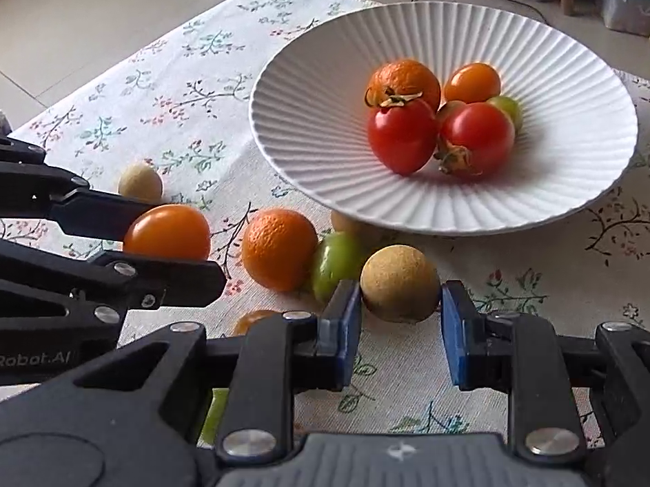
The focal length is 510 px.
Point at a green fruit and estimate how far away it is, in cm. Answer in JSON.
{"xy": [334, 264], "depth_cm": 21.0}
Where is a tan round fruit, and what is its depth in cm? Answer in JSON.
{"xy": [400, 280], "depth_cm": 13.2}
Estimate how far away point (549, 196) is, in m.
0.224
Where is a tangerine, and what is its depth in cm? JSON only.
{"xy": [278, 247], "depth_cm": 20.8}
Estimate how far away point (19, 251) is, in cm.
10.8
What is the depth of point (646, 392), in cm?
6.4
